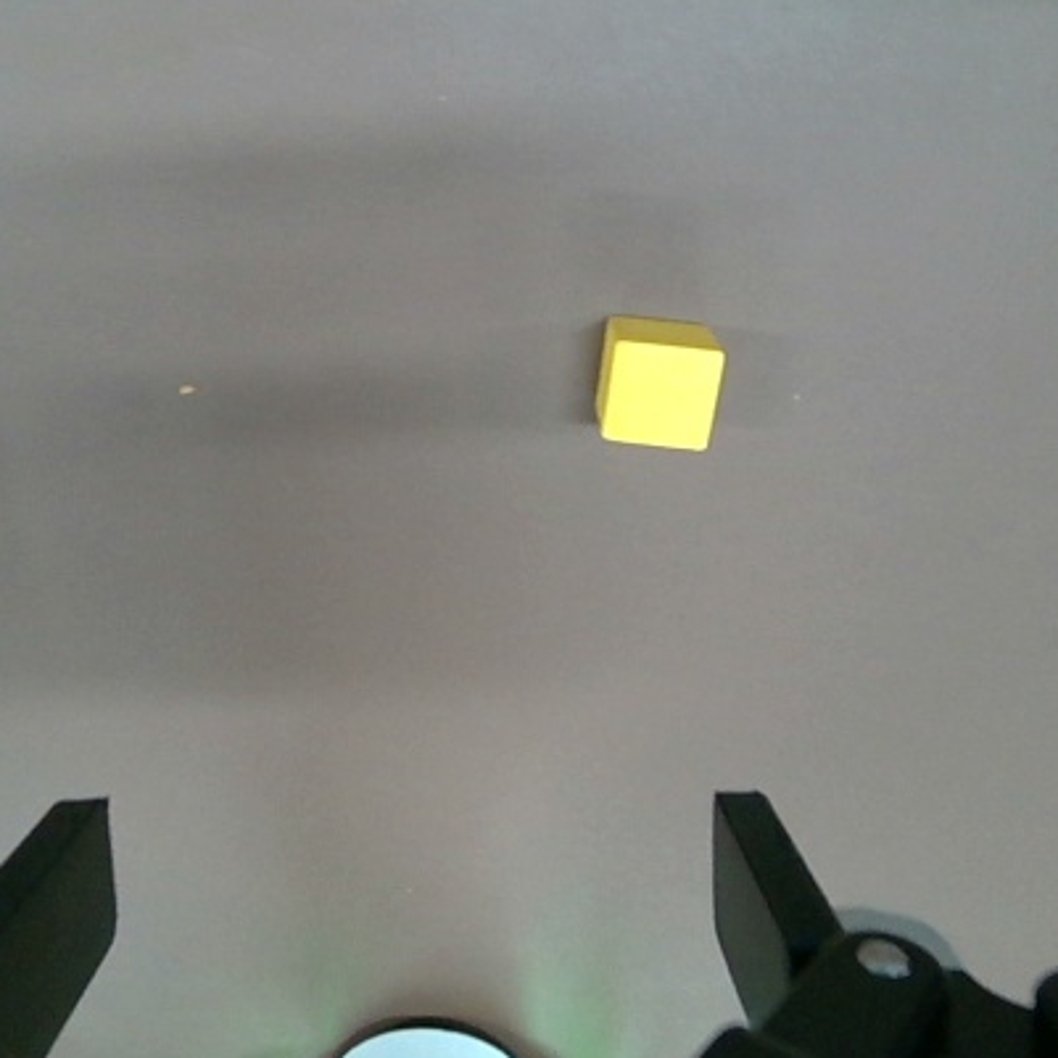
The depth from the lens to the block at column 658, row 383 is 47.7cm.
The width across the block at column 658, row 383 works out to 5.9cm.
